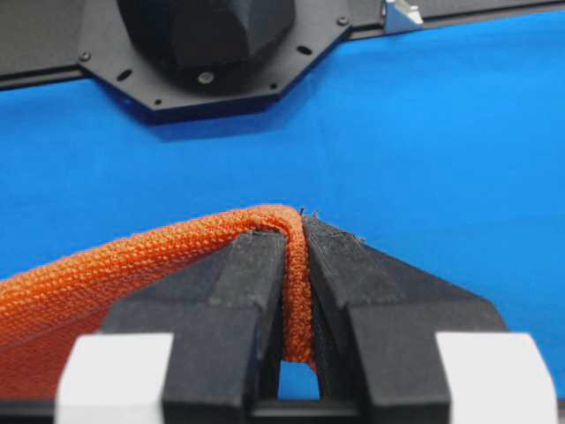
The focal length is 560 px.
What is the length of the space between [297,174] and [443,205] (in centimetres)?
9.1

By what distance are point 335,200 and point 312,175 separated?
0.94 inches

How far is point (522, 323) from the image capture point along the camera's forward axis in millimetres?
293

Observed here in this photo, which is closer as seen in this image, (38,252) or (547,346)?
(547,346)

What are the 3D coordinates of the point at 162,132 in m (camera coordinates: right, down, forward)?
(-0.075, -0.053, 0.387)

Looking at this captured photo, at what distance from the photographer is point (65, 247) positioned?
13.47 inches

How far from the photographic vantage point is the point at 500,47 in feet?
1.325

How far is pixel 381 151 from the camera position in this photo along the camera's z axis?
36.2 cm

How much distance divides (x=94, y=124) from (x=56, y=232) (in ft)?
0.290

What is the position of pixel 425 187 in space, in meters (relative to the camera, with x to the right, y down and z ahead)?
(0.094, -0.013, 0.344)

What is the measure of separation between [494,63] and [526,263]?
0.520 feet

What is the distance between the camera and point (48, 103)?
1.350 ft

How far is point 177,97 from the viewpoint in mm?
387

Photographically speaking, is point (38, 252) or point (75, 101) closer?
point (38, 252)

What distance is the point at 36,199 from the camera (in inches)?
14.35

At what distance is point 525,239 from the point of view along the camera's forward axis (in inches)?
12.59

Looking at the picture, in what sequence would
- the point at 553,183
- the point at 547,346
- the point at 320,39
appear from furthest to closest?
the point at 320,39, the point at 553,183, the point at 547,346

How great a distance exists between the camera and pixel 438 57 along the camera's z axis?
403 millimetres

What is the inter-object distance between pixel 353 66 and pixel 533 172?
0.144 metres

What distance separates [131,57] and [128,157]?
0.281 feet

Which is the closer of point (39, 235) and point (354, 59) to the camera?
point (39, 235)

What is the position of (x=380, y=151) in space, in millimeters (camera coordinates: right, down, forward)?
(70, -37, 362)

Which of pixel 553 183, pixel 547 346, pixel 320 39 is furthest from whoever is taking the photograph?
pixel 320 39
